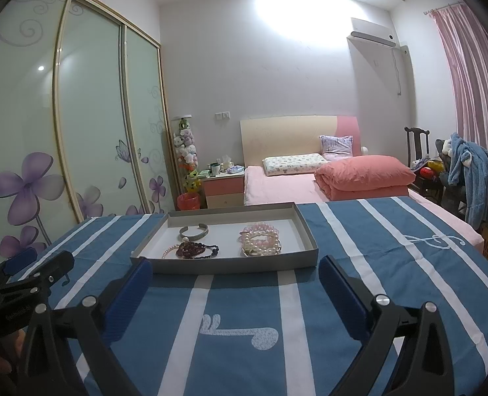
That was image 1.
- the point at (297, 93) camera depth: 210.9 cm
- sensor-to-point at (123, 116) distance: 139.3 cm
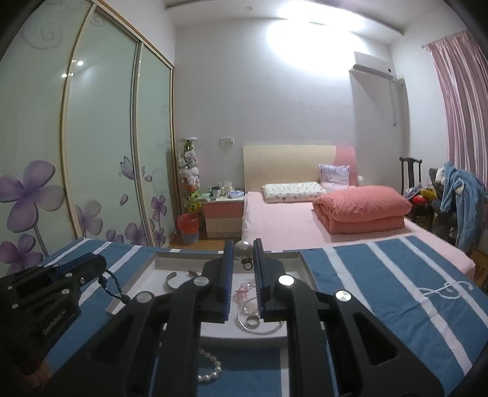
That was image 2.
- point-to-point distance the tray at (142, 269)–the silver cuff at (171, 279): 6.5 cm
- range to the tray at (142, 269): 32.5 cm
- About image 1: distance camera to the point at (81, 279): 28.5 cm
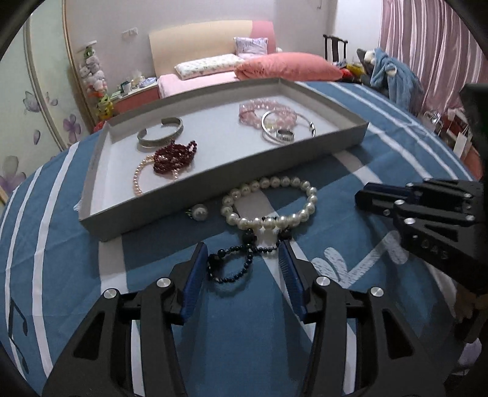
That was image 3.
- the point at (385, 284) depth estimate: 10.2 cm
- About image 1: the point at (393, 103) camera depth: 202.8 cm
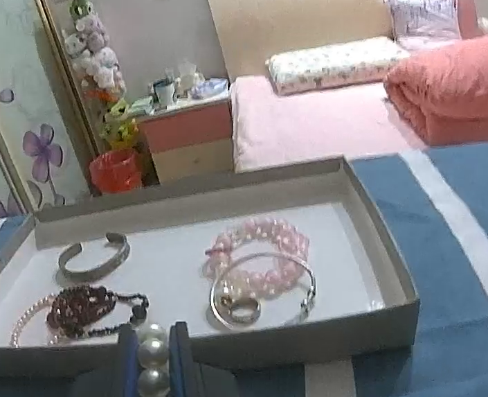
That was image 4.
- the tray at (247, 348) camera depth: 21.7 cm
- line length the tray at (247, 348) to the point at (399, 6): 218.6 cm
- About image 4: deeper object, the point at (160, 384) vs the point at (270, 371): the point at (270, 371)
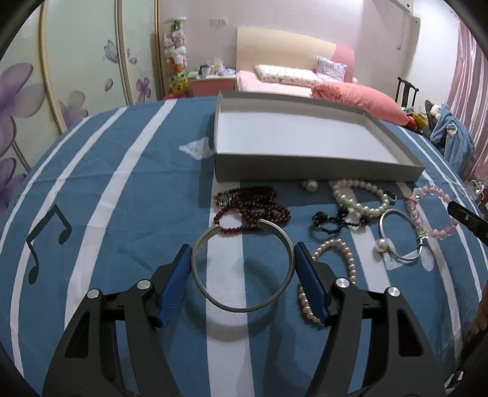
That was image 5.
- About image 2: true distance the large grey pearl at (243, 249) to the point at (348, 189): 139.3 cm
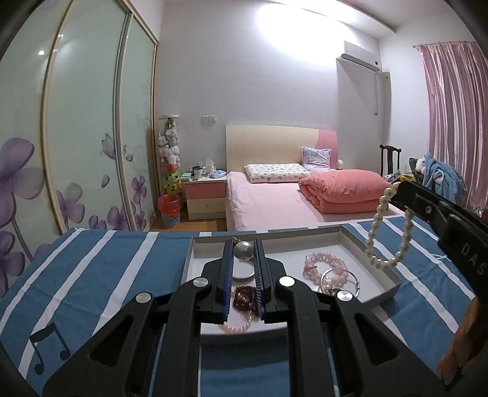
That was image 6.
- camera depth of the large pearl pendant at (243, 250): 11.8 cm
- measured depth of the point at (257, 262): 9.8 cm
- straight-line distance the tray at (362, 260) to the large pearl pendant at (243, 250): 30.3 cm
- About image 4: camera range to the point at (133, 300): 30.5 cm
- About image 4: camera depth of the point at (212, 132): 203.9 cm
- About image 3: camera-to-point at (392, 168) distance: 18.4 cm
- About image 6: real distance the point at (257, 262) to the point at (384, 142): 341.6 cm
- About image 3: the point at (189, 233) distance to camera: 13.8 cm
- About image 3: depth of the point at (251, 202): 15.6 cm
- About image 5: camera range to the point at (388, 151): 27.0 cm
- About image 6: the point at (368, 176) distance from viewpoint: 123.9 cm
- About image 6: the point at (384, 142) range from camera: 239.3 cm
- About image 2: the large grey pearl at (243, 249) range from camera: 12.3 cm
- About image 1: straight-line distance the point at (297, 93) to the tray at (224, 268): 235.7 cm
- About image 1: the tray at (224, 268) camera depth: 30.2 cm
